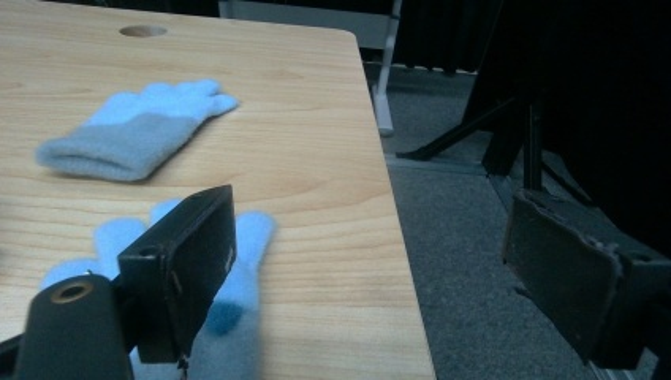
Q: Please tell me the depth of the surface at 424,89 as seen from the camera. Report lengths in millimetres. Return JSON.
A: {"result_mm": 1912}
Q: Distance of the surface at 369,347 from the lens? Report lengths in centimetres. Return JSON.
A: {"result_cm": 12.9}
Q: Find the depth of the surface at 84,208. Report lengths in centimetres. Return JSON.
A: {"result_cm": 17.0}
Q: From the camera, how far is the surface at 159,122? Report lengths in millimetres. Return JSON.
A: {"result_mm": 212}
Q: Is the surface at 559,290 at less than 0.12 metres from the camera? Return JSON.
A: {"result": true}
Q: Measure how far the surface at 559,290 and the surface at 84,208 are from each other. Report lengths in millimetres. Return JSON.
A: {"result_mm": 199}
